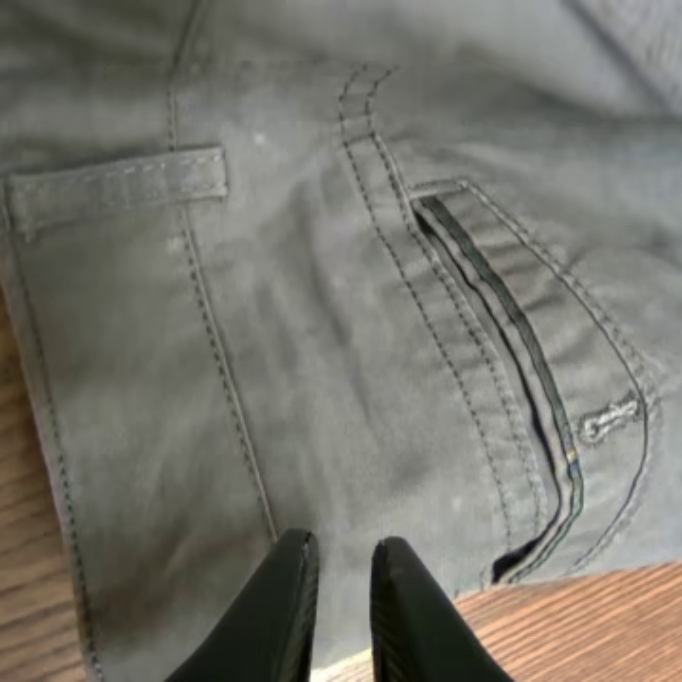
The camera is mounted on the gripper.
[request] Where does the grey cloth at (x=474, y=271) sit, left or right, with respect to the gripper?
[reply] From what I can see, right.
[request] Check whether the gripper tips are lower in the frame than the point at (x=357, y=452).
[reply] Yes.
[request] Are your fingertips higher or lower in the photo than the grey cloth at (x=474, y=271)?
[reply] In the photo, the fingertips appear lower than the grey cloth at (x=474, y=271).
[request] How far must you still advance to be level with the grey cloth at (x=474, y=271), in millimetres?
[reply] 96 mm from the fingertips.
